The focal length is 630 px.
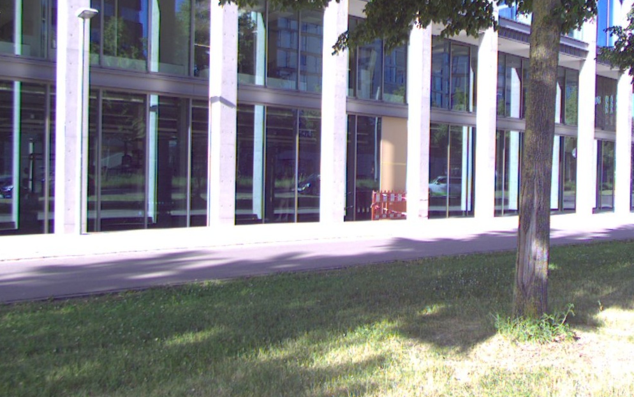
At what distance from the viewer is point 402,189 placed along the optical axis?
887 inches

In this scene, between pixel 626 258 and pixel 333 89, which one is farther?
pixel 333 89

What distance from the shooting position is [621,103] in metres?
30.2

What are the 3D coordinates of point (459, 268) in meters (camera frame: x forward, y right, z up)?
(9.66, 2.18, -1.02)

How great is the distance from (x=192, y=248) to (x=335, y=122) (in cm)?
771

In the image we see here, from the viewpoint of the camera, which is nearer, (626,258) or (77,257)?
(77,257)

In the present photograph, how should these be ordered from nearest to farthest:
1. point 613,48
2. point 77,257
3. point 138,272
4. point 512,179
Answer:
1. point 138,272
2. point 77,257
3. point 613,48
4. point 512,179

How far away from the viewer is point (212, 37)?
16002 millimetres

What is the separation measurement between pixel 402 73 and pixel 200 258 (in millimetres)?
16270

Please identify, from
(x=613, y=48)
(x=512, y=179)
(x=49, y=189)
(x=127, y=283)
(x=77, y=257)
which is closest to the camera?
(x=127, y=283)

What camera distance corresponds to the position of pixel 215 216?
52.7 feet

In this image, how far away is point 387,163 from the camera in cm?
2241

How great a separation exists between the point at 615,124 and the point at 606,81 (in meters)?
2.28

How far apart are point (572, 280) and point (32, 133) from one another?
44.3 feet

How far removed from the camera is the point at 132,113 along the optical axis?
41.0 metres

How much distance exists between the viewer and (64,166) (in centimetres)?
1350

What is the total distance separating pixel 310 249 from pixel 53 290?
5.24m

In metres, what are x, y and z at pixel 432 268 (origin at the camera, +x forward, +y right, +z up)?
(9.94, 1.81, -1.05)

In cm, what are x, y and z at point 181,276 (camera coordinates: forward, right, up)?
(906, -191, -105)

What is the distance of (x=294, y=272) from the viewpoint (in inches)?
381

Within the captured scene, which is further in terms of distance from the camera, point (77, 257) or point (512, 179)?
point (512, 179)

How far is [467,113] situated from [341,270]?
16344 mm

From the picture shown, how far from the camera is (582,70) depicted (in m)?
27.8
